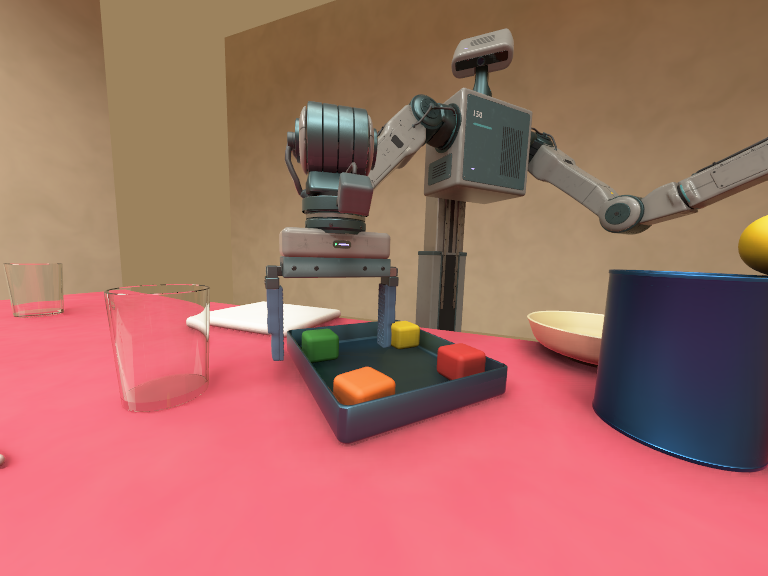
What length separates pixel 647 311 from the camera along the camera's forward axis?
20.5 cm

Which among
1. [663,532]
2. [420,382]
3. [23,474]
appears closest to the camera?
[663,532]

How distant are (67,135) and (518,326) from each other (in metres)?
4.932

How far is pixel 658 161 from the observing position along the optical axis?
2.646 meters

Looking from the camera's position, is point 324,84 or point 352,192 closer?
point 352,192

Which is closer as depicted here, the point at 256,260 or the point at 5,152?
the point at 5,152

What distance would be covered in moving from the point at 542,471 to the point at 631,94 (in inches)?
154.41

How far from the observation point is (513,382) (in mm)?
309

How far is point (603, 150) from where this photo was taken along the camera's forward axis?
109.69 inches

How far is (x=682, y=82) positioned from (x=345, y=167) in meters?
3.996

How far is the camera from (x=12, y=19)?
224.1 centimetres

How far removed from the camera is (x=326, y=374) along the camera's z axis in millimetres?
307

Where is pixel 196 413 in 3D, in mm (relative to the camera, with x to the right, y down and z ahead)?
(-157, 105, 232)

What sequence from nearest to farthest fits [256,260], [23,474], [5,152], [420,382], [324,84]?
[23,474] → [420,382] → [5,152] → [324,84] → [256,260]

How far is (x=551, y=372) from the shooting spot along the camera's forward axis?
33.9 cm

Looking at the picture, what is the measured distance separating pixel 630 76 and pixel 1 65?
17.892 ft

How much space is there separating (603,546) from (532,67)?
4005mm

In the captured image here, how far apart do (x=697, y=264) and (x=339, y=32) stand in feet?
15.950

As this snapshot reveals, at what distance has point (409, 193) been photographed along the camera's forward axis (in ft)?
11.562

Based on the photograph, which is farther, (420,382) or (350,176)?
(420,382)

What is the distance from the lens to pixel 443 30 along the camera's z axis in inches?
125.93

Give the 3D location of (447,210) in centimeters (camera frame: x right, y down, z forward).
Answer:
(23.8, -29.1, 103.7)

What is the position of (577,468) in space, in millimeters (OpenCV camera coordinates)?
(128, 120, 183)
